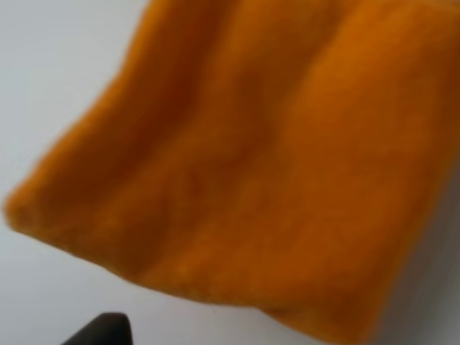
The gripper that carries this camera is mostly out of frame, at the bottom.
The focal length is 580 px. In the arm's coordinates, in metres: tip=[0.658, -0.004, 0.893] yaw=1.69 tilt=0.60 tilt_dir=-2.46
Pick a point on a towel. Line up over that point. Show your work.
Towel: pixel (260, 162)
Where the gripper would land: (440, 277)
Gap right in the image ≈ -0.076 m
Gap up in the image ≈ 0.056 m
Image right, in the arm's axes = (cos(yaw), sin(yaw)) = (cos(1.69), sin(1.69)) = (-0.119, 0.993)
Image up, in the arm's axes = (-sin(yaw), cos(yaw)) = (-0.993, -0.119)
Move = gap right × image right + gap up × image up = -0.076 × (-0.119, 0.993) + 0.056 × (-0.993, -0.119) = (-0.047, -0.082) m
New position = tip + move = (0.658, -0.004) + (-0.047, -0.082) = (0.611, -0.086) m
Length of the move = √((-0.047)² + (-0.082)²) = 0.095 m
Lined up to begin with (within 0.02 m)? 0.095 ≥ 0.02, so no
